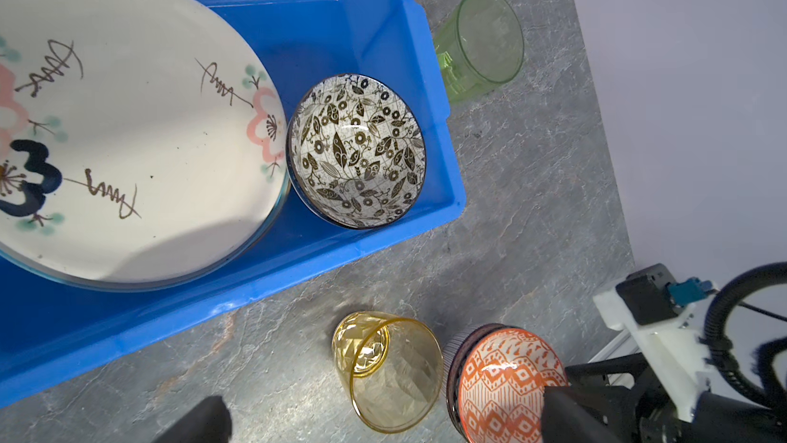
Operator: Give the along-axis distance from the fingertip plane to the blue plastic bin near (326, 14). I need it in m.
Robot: About 0.326 meters.
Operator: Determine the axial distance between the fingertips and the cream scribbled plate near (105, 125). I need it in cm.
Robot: Approx. 17.4 centimeters.
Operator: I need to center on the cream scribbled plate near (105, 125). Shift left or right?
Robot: Left, that's it.
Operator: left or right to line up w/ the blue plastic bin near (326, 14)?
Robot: Looks like left.
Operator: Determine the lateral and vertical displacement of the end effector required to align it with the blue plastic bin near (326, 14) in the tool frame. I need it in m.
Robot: Shift 0.049 meters to the left and 0.126 meters up.
